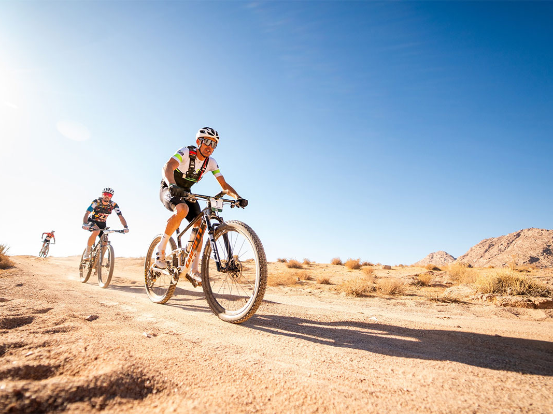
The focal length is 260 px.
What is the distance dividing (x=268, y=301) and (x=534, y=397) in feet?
13.5

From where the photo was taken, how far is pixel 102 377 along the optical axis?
1.26m

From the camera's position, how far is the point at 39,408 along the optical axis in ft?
3.26

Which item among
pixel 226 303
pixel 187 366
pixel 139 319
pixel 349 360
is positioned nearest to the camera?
pixel 187 366

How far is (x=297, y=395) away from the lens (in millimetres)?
1426

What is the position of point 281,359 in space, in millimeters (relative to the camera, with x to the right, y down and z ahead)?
(30, 1157, 1985)

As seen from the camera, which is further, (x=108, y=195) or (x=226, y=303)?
(x=108, y=195)

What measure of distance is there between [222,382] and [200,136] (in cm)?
410

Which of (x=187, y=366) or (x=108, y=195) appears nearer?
(x=187, y=366)

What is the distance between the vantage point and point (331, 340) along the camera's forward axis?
269 cm

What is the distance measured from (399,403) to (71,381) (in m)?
1.66

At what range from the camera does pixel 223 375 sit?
5.21 feet

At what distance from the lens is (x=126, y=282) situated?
9.13 meters

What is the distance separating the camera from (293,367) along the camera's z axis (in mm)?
1849

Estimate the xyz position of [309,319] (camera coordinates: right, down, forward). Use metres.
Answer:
(0.46, 1.62, 3.81)

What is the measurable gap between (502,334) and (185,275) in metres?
4.24

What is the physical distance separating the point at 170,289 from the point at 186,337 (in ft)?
8.21

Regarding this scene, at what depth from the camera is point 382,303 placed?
6272 mm

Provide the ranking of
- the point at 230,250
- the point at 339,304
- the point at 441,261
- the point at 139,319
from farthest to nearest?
1. the point at 441,261
2. the point at 339,304
3. the point at 230,250
4. the point at 139,319

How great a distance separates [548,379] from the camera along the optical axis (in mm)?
1858

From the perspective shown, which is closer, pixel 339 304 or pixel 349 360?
pixel 349 360

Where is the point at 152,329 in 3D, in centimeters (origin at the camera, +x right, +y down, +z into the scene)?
(-123, 121, 252)

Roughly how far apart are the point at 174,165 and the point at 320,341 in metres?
3.56
